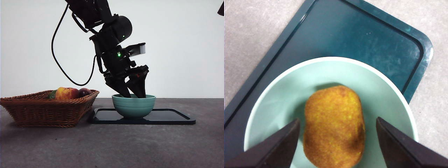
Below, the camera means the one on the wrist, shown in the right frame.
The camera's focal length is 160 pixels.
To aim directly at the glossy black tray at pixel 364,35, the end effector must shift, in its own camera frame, up.
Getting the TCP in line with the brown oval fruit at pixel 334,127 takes 4 mm to the left and 5 mm down.
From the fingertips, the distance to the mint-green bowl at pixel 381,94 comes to 42 mm.
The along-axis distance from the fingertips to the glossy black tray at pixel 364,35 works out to 96 mm.
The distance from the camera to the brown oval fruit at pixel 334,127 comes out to 125 mm.
